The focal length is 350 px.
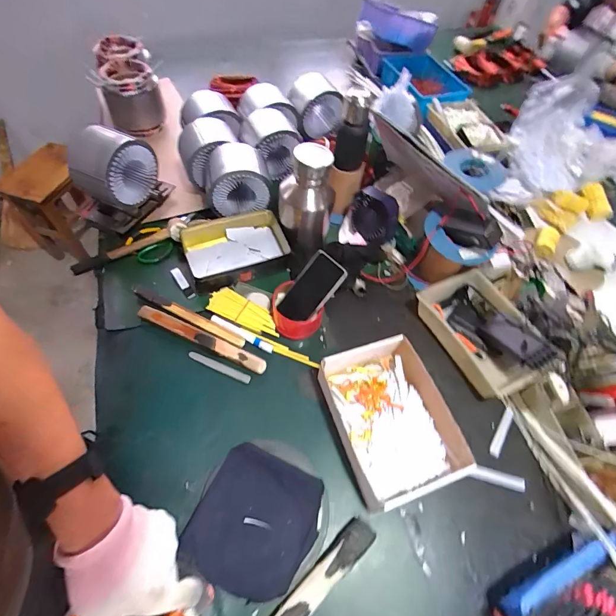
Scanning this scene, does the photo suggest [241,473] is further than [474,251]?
No

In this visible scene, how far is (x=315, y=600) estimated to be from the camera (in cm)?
50.7

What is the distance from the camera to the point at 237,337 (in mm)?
716

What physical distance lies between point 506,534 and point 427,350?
0.326 metres

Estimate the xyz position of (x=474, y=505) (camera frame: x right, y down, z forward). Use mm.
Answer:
(272, 321, 604)

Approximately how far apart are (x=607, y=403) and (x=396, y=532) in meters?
0.398

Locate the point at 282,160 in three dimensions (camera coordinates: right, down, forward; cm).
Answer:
(-6.9, -39.8, 92.6)

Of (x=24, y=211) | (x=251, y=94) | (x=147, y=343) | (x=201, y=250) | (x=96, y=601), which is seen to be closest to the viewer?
(x=96, y=601)

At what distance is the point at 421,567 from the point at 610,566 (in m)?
0.247

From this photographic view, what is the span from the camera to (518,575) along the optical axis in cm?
56.8

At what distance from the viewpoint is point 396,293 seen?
80.9cm

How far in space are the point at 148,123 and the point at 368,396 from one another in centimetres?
98.9

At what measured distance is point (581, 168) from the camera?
41.06 inches

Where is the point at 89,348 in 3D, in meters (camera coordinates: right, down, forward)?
(-0.993, 0.179, 1.605)

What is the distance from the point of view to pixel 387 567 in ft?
1.869

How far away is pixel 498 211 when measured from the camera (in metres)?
0.827

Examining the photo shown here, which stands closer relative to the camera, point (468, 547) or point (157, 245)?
point (468, 547)

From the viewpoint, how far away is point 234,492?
1.861ft

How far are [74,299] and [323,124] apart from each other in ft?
4.561

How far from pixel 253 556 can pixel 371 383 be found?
332 mm

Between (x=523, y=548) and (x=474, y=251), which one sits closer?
(x=523, y=548)

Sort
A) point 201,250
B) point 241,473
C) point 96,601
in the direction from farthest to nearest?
point 201,250, point 241,473, point 96,601

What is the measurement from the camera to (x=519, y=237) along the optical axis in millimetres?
850
